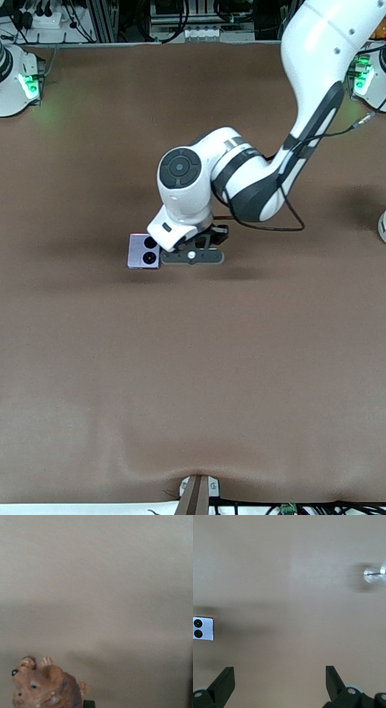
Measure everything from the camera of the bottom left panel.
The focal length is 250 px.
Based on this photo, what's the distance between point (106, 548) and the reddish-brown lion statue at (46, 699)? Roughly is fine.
130 mm
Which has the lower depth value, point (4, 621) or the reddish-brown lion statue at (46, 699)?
the reddish-brown lion statue at (46, 699)
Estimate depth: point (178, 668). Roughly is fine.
209 mm
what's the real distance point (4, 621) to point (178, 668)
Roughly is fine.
152 mm
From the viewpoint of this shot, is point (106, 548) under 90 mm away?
no
